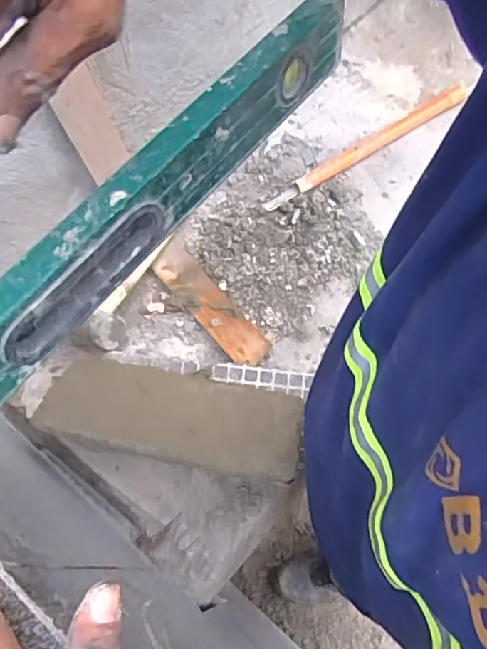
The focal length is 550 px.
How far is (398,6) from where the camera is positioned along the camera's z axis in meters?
1.16

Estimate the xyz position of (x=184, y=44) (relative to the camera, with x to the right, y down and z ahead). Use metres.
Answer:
(-0.079, -0.387, 0.780)

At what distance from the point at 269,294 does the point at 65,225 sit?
545mm

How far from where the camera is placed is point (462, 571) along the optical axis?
9.93 inches

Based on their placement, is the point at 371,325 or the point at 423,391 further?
the point at 371,325

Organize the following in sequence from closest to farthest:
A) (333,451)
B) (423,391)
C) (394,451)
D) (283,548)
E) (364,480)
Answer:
(423,391) → (394,451) → (364,480) → (333,451) → (283,548)

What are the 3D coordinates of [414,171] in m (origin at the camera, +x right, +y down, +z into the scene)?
(0.305, -0.271, 0.957)

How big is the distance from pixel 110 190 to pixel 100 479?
49.9 cm

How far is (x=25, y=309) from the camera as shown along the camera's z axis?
1.041 feet

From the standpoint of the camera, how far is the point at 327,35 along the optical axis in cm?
41.2

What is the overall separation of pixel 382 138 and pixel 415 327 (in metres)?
0.77

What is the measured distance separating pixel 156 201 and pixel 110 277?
5.7 cm

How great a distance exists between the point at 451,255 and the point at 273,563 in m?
1.26

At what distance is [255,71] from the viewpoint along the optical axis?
37.3cm

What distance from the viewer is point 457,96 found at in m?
1.00

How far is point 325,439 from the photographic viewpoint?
53.0cm

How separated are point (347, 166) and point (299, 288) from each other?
0.25m

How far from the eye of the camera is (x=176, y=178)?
36.3cm

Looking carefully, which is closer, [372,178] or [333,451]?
[333,451]

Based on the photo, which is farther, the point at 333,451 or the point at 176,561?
the point at 176,561

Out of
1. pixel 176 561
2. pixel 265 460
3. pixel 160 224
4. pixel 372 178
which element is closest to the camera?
pixel 160 224

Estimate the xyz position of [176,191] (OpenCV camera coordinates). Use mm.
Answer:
(-43, -87, 371)

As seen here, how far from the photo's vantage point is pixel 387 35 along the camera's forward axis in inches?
43.75
